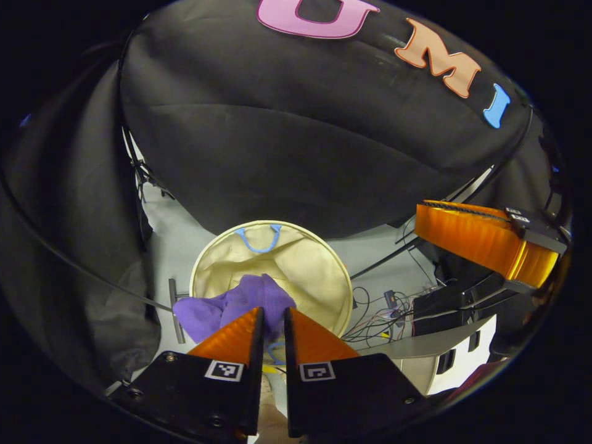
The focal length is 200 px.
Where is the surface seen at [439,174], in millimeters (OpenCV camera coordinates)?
(532, -195, 567)

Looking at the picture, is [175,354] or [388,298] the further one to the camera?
[388,298]

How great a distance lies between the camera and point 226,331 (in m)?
0.11

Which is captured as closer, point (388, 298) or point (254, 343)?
point (254, 343)

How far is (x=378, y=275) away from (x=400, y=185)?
0.56m

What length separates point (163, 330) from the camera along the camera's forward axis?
54.1 cm

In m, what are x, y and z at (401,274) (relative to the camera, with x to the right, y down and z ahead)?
(0.606, 0.329, 0.971)

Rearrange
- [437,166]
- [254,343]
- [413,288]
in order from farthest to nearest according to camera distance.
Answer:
[413,288] > [437,166] > [254,343]

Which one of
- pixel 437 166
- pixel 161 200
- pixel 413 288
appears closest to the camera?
pixel 437 166

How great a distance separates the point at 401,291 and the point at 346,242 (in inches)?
18.34

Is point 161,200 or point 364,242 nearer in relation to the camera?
point 161,200

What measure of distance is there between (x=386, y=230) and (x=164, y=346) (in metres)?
1.29

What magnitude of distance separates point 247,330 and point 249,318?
0.67 inches

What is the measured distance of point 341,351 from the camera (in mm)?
89

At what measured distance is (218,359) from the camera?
0.242 feet

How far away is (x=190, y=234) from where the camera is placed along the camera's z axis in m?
0.73

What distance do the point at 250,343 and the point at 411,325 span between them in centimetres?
118.2

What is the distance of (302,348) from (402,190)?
70.2 cm

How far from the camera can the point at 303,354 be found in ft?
0.28

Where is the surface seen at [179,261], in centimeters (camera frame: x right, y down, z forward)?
(-45.8, 18.0, 66.6)

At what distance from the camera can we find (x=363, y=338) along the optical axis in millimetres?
775

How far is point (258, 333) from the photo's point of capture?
0.11 m

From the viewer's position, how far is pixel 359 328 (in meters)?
0.80
